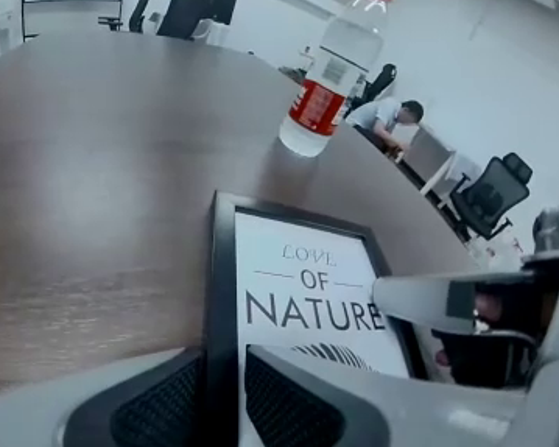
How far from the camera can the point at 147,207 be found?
0.15m

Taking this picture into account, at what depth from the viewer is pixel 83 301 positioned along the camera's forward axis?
89 millimetres

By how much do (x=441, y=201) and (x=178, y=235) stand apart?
3648mm

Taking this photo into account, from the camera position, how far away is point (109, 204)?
133 mm

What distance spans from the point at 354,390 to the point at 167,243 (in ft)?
0.41

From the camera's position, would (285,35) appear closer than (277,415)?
No

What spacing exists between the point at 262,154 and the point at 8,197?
24.3cm

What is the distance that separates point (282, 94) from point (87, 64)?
0.41m

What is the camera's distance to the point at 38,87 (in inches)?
7.26

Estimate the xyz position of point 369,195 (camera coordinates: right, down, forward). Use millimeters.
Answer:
(123, -38, 319)

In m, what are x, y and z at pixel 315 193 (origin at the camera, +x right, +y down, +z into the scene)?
(0.039, -0.032, 0.255)

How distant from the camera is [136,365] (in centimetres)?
7.0

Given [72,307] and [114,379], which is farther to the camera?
[72,307]

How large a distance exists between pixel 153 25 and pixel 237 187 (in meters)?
3.26

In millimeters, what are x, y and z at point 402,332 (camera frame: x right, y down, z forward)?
(97, 81, 167)

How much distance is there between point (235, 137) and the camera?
0.27 m

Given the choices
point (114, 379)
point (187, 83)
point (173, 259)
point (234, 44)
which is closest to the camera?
point (114, 379)

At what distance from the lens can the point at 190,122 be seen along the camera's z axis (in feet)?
0.83

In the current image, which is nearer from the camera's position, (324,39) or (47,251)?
(47,251)

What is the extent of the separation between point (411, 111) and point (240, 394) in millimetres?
2620

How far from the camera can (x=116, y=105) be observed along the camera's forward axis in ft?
0.72

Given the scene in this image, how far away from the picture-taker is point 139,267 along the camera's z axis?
0.12m

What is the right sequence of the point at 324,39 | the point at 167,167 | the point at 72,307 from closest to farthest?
the point at 72,307 < the point at 167,167 < the point at 324,39
